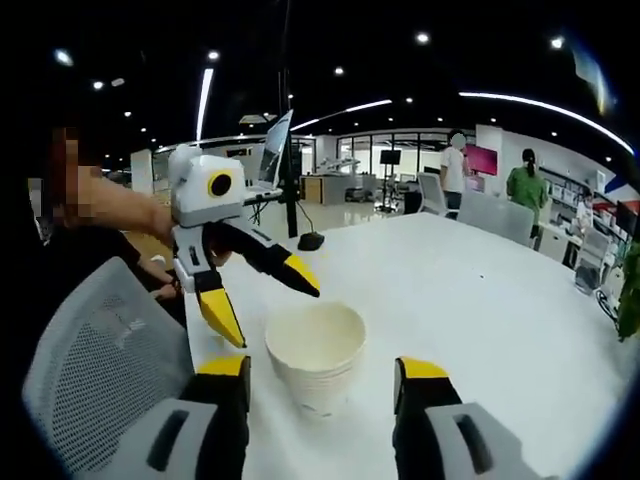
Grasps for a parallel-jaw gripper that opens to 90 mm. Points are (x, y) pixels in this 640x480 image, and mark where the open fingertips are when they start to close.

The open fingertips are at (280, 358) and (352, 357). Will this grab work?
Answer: No

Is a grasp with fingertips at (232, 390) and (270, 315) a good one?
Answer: No

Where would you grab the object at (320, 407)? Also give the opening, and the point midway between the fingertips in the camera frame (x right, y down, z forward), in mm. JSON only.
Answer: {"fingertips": [[263, 355], [368, 353]], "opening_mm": 85, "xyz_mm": [-4, 78, 154]}

